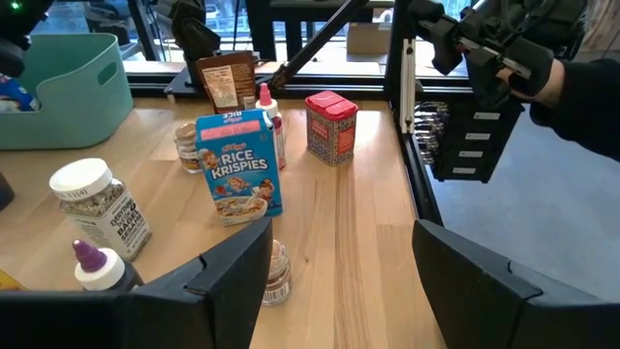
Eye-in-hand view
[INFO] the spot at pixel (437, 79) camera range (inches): 24
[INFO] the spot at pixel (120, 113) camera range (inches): 21
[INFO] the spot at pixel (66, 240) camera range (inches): 14
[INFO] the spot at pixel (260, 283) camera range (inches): 4
